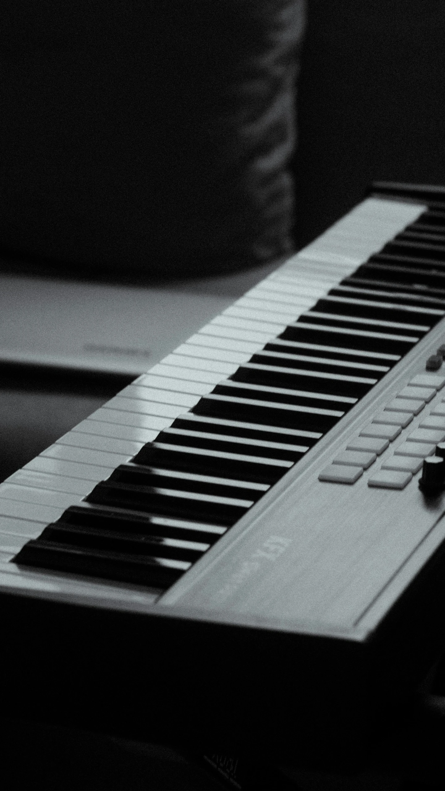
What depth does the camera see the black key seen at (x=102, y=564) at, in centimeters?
Its depth is about 94.0 centimeters.
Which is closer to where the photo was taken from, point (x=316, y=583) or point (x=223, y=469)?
Point (x=316, y=583) is nearer.
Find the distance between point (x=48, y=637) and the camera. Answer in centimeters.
The camera is 85.6 centimeters from point (x=48, y=637).
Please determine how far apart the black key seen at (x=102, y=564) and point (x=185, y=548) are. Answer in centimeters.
I'd say 4.3 centimeters.
